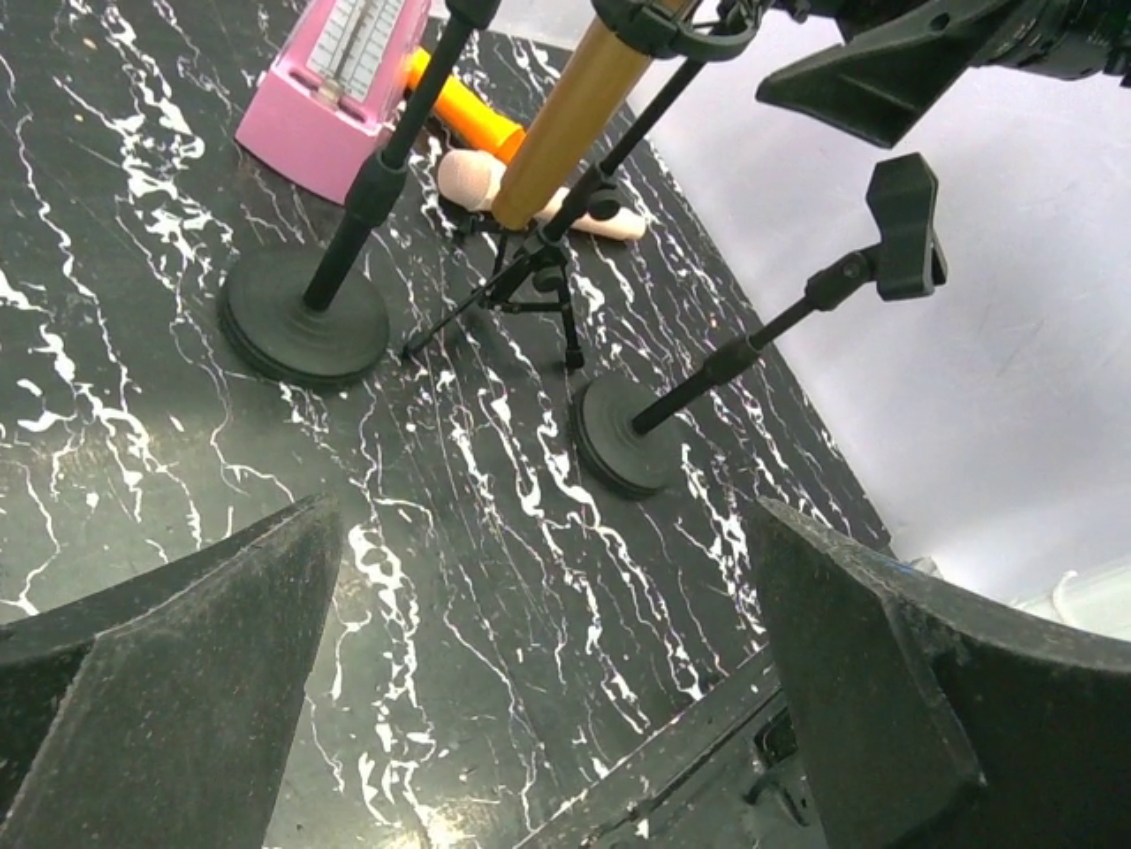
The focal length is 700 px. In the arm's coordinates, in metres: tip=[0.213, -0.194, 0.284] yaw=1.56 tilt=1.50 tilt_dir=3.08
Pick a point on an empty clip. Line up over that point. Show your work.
Empty clip: at (912, 221)
Going straight down, the gripper lands at: (234, 728)
Offset right in the picture ≈ 0.233 m
Offset up in the picture ≈ 0.246 m
Picture right, in the arm's axes = (cos(yaw), sin(yaw)) = (cos(1.56), sin(1.56)) = (0.011, 1.000)
Picture up, in the arm's axes = (-sin(yaw), cos(yaw)) = (-1.000, 0.011)
Move = offset right · picture right + offset up · picture up = 0.233 · (0.011, 1.000) + 0.246 · (-1.000, 0.011) = (-0.243, 0.236) m
Goal = tip + move = (0.213, -0.194) + (-0.243, 0.236) = (-0.030, 0.042) m
Distance to move = √((-0.243)² + 0.236²) = 0.339 m
Lined up already (within 0.02 m)? 0.339 ≥ 0.02, so no
